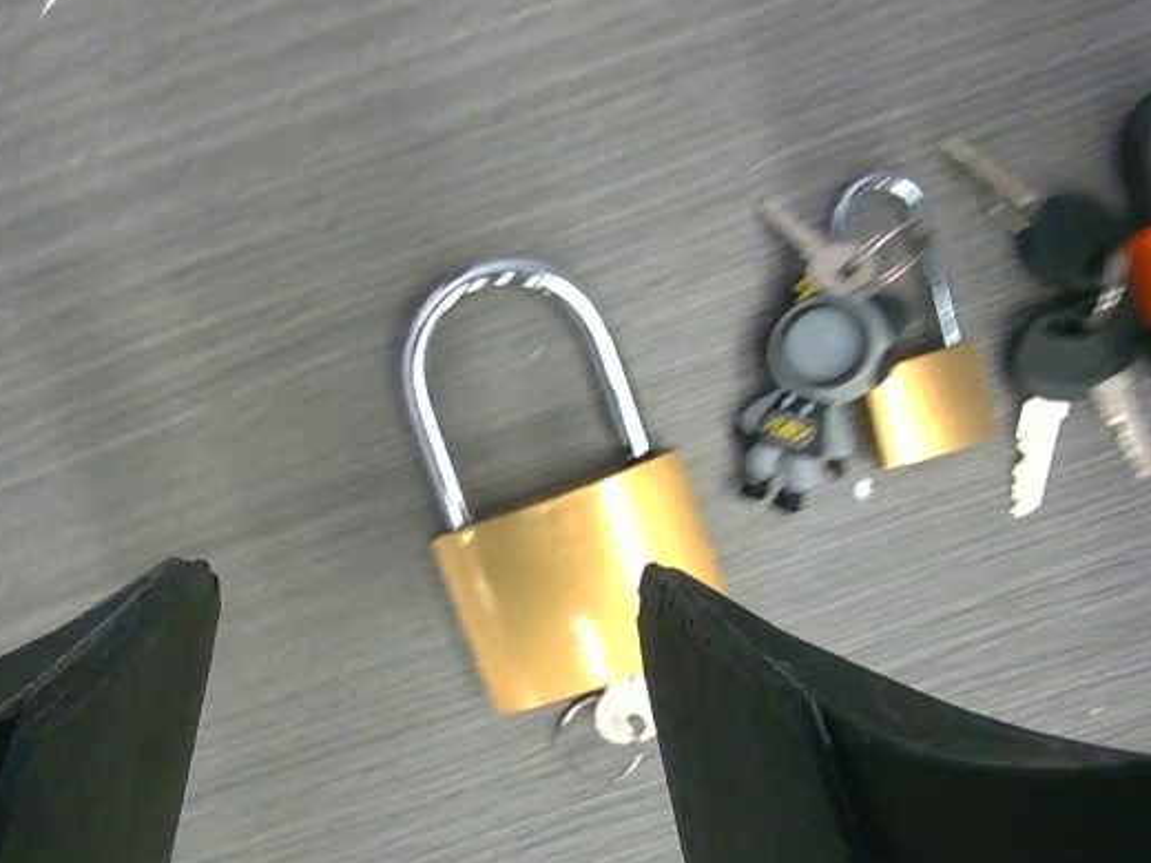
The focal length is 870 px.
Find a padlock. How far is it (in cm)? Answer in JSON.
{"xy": [541, 576], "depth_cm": 21.5}
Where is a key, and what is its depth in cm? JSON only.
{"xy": [1067, 233], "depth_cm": 21.9}
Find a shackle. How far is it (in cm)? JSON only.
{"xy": [536, 277], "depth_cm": 21.8}
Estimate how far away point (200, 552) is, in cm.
22.7
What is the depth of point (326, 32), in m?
0.212
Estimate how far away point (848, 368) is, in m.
0.205
